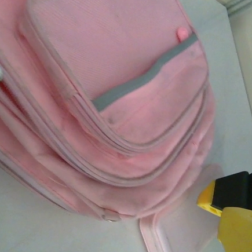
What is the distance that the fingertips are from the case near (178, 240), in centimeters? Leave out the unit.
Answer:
26.3
